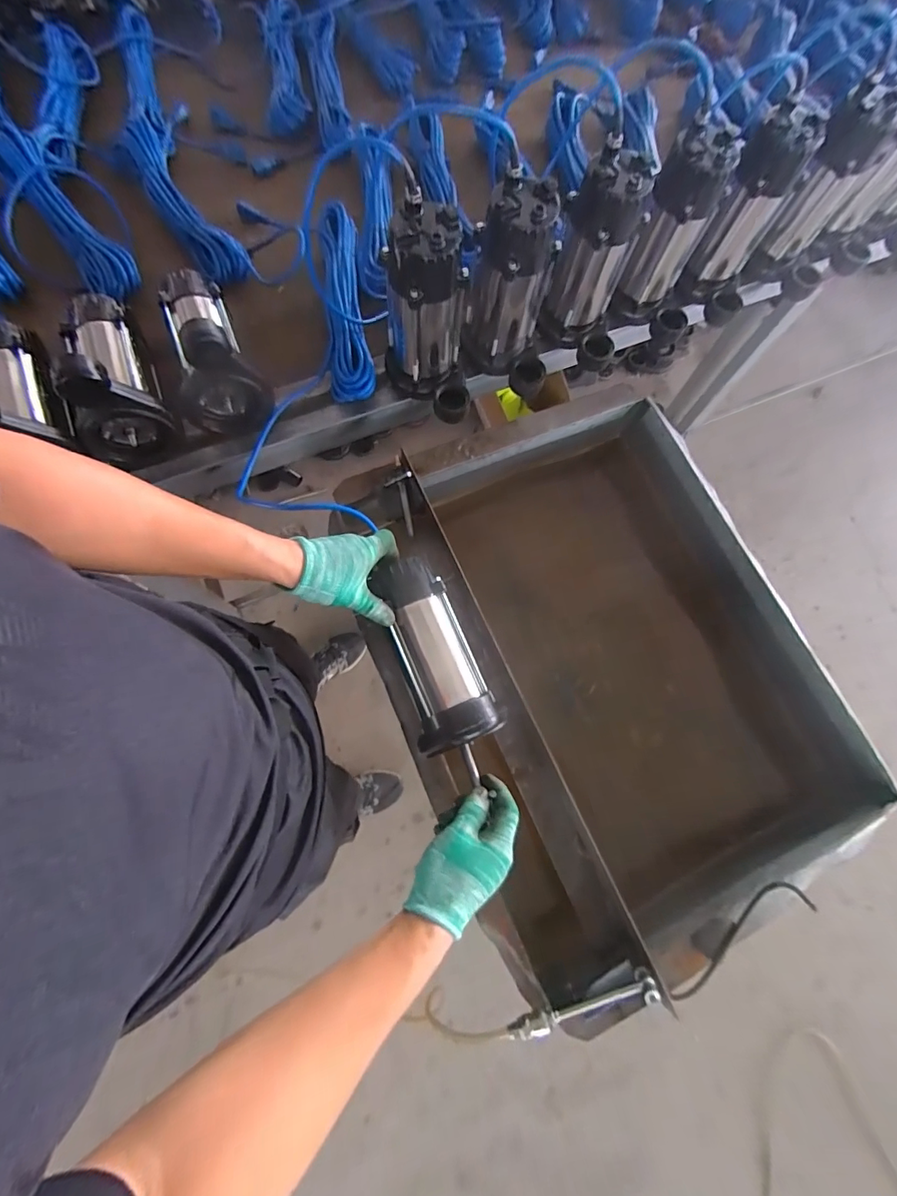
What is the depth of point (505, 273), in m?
0.59
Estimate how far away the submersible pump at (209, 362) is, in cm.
64.6
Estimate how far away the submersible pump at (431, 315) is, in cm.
63.2
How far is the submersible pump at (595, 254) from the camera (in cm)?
66.1
